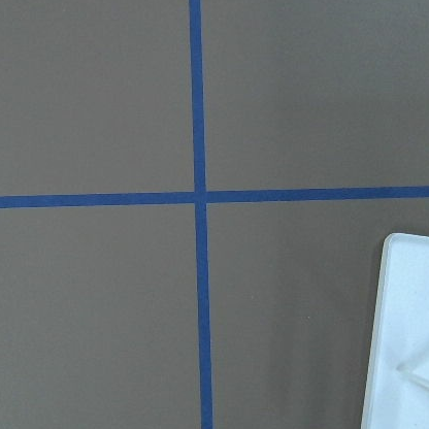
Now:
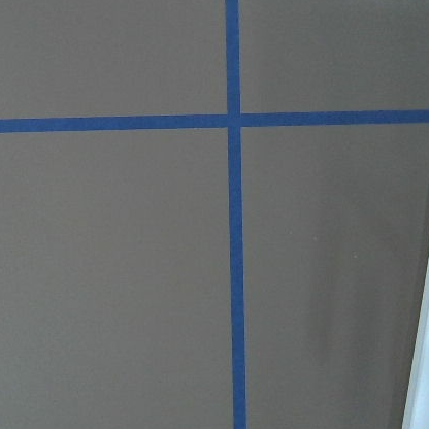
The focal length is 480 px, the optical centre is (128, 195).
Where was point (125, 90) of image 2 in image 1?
[105, 171]
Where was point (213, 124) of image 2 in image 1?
[182, 200]
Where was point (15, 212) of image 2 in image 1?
[7, 279]
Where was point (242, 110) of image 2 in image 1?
[208, 188]
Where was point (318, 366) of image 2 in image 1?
[278, 417]
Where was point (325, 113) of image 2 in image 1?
[280, 191]
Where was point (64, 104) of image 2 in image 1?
[51, 183]
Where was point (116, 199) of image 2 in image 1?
[96, 267]
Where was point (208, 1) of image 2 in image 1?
[177, 95]
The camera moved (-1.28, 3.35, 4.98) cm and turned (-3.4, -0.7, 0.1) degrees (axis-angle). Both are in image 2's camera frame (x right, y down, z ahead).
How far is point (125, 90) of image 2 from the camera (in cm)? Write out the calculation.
Same point in image 1: (105, 171)
Lens distortion: small
Corrected for the turn = (105, 171) rotated by (3.4, 0.7, -0.1) degrees = (111, 142)
Parallax in y = 142 - 90 = 52 px
Pixels from centre = 142 - 195 = -53 px
Depth = (focal length * move down - pixels from centre * move ahead) / parallax = (480 * 3.35 - (-53) * 4.98) / 52 = (1608 - (-263.94)) / 52 = 1871.94 / 52 = 36.0 cm
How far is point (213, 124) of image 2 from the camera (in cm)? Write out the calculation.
Same point in image 1: (182, 200)
Lens distortion: small
Corrected for the turn = (182, 200) rotated by (3.4, 0.7, -0.1) degrees = (188, 171)
Parallax in y = 171 - 124 = 47 px
Pixels from centre = 171 - 195 = -24 px
Depth = (focal length * move down - pixels from centre * move ahead) / parallax = (480 * 3.35 - (-24) * 4.98) / 47 = (1608 - (-119.52)) / 47 = 1727.52 / 47 = 36.8 cm
